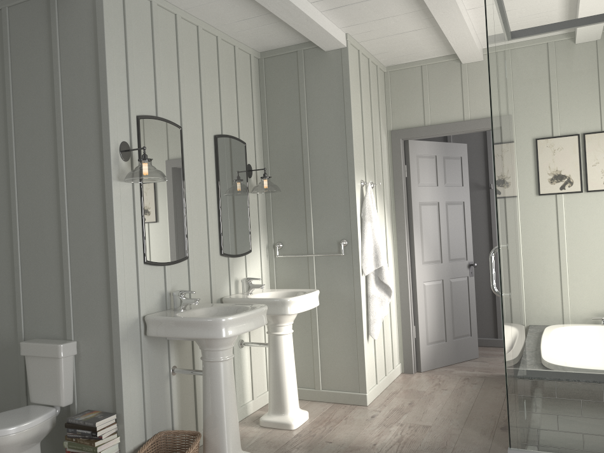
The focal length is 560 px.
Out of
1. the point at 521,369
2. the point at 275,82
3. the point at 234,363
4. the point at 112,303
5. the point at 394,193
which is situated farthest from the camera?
the point at 394,193

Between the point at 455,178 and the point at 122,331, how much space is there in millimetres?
3685

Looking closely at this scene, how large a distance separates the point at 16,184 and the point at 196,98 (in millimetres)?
1247

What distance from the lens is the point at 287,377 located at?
3.82 metres

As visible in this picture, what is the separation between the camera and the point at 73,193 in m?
3.04

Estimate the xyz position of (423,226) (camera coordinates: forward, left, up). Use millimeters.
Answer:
(5215, -1110, 2)

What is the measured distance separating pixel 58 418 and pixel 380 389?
2.46 metres

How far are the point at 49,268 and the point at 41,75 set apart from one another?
43.3 inches

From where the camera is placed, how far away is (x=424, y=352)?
515 cm

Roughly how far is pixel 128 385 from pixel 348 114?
2484 millimetres

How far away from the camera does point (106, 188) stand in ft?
9.61

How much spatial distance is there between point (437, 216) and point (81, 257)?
3.39 metres

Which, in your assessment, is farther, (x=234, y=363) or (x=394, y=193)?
(x=394, y=193)

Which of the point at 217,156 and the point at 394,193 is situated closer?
the point at 217,156

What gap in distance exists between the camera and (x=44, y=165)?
123 inches

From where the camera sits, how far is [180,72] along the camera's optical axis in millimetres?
3521

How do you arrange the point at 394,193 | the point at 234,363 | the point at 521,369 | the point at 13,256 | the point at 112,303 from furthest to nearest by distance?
the point at 394,193 > the point at 234,363 > the point at 13,256 > the point at 112,303 > the point at 521,369

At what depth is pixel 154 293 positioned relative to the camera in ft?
10.5

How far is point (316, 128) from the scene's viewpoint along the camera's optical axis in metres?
4.36

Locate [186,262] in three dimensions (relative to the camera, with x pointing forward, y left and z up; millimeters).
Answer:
(3494, 726, -226)

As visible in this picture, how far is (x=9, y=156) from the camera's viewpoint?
3234 mm

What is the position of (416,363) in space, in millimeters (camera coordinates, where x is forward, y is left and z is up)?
(5151, -1029, -1242)
